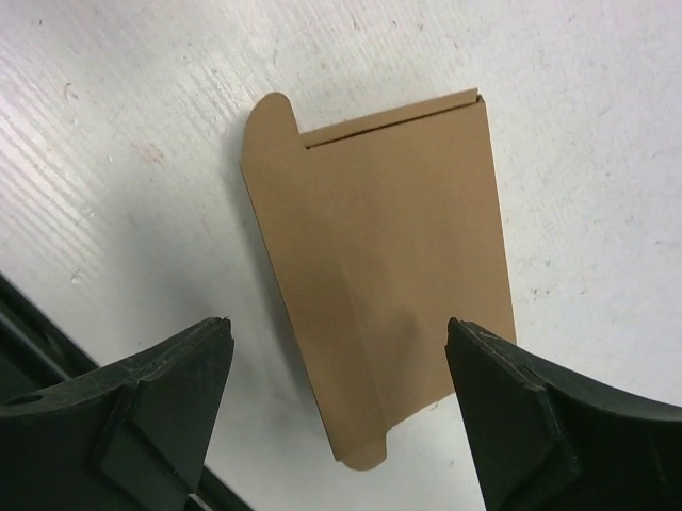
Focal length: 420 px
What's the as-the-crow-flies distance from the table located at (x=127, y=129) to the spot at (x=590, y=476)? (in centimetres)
16.6 centimetres
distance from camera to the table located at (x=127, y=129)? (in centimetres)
15.2 centimetres
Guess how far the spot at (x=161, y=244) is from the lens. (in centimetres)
16.4 centimetres
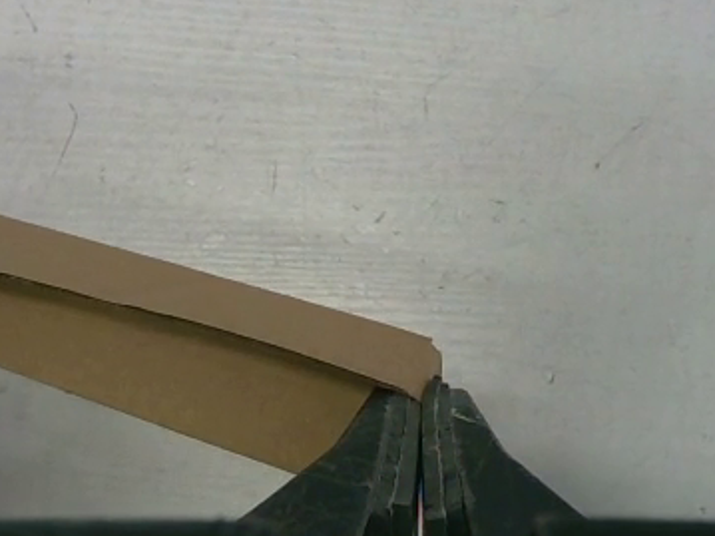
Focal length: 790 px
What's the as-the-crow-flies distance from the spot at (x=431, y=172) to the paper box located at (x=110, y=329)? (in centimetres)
11.9 centimetres
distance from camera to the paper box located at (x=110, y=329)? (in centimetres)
16.2 centimetres
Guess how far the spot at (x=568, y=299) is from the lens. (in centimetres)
23.5 centimetres
